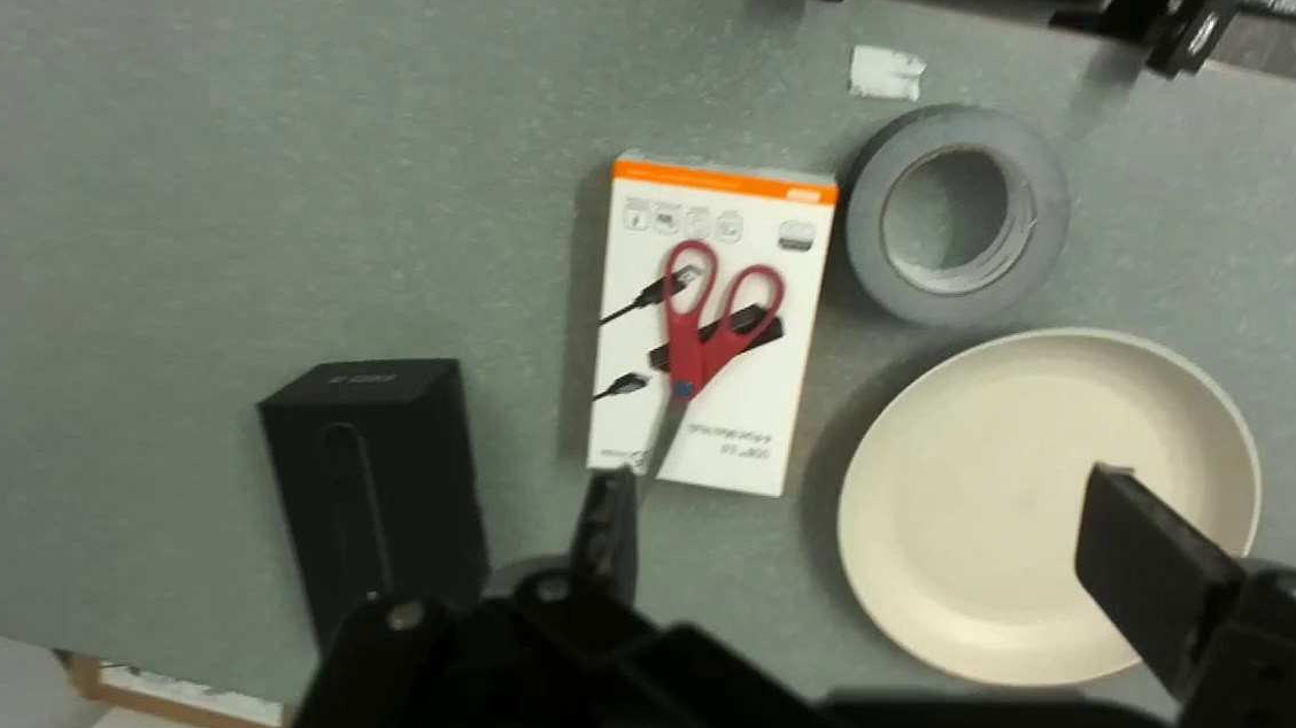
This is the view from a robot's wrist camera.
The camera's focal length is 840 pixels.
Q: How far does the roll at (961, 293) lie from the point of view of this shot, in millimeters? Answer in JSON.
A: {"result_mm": 481}
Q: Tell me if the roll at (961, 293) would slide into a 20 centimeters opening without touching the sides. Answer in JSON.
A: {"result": true}
